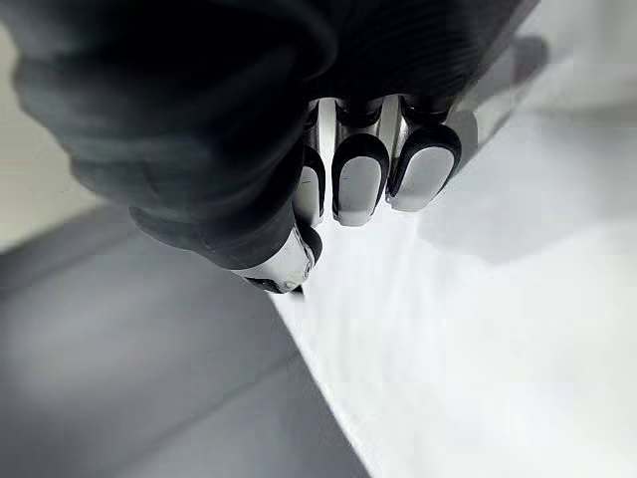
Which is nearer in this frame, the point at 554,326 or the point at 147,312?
the point at 554,326

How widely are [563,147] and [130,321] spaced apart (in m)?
1.059

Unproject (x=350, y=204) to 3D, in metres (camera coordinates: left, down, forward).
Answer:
(-0.016, -0.018, 0.119)

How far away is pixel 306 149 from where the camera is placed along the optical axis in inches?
3.53

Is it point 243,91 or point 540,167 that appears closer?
point 243,91

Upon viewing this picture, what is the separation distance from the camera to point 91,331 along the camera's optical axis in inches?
35.50

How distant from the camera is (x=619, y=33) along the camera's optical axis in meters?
0.064

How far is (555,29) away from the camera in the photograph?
0.074 metres

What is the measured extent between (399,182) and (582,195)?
5.5 cm

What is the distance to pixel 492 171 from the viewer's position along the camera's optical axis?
99 millimetres

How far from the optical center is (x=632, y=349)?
7.7cm

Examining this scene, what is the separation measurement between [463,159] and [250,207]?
0.280ft

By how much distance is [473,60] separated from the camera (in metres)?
0.089

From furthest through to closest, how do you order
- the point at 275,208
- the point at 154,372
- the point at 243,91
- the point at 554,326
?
the point at 154,372, the point at 554,326, the point at 275,208, the point at 243,91

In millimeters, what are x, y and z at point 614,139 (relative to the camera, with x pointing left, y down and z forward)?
(-72, -26, 70)

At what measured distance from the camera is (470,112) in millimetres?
101

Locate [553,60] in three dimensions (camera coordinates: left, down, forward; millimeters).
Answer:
(-63, -49, 77)

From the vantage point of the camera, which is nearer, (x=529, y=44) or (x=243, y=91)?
(x=243, y=91)

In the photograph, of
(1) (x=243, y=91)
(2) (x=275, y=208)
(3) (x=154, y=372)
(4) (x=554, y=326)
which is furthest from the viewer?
(3) (x=154, y=372)

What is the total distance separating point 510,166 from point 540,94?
0.021 m

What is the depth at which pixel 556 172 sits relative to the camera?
0.272 ft

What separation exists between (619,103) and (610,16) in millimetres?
20

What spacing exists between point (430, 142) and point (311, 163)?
42mm
